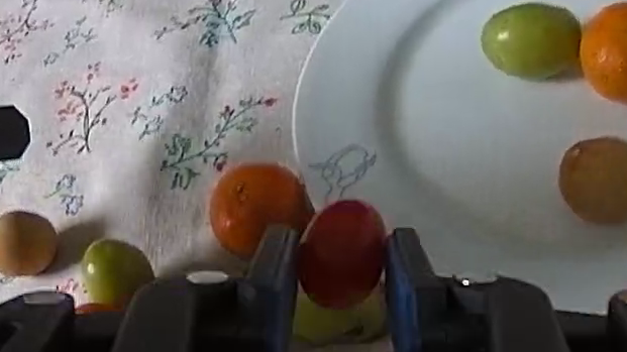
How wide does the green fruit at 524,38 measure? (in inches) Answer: Approximately 1.4 inches.
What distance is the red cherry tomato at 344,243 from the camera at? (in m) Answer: Approximately 0.136 metres.
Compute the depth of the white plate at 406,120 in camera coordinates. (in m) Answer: Approximately 0.273 metres.
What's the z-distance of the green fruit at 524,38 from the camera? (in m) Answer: Approximately 0.259 metres.
